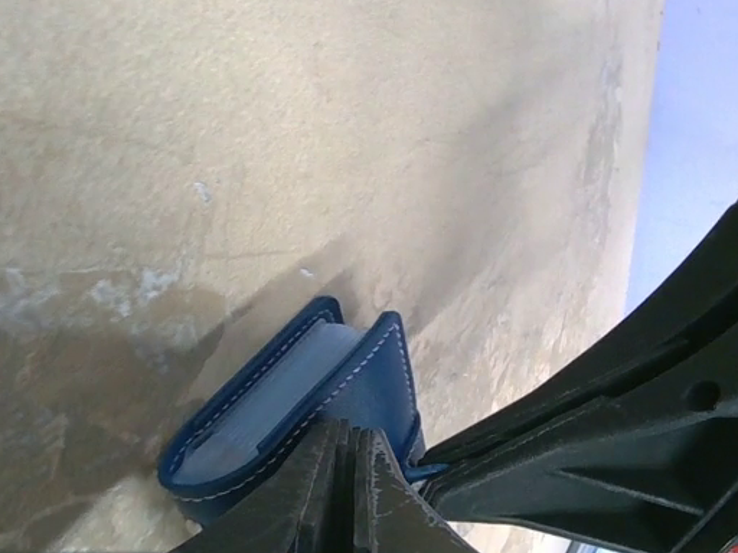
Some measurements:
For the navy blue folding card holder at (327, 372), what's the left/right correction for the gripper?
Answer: Left: 6 millimetres
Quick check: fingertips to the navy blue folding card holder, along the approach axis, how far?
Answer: 15 millimetres
